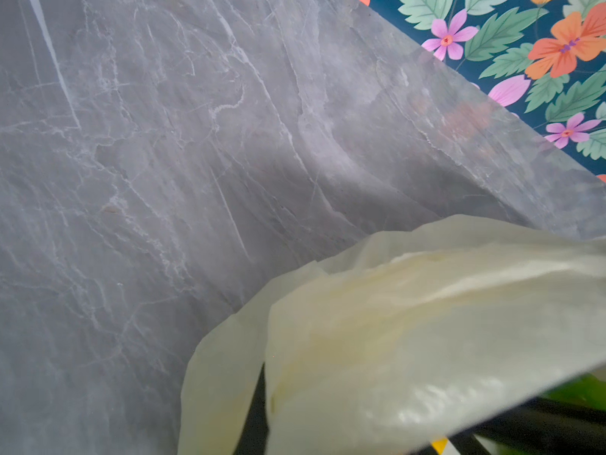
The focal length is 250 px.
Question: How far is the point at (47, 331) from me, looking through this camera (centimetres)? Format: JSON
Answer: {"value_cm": 11.0}

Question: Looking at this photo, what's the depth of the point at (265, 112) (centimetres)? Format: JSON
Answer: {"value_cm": 20.6}

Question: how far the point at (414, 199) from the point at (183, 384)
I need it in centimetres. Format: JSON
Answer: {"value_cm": 22.8}

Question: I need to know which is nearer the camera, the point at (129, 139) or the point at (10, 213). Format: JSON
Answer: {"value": "point at (10, 213)"}

